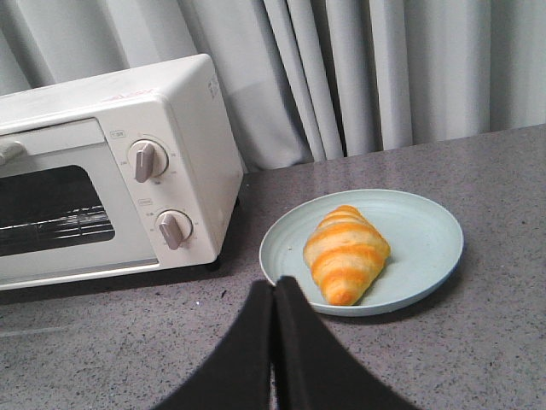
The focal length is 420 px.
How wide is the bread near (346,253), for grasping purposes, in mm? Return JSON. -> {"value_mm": 76}
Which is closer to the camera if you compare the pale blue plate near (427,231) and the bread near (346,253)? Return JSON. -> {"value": "bread"}
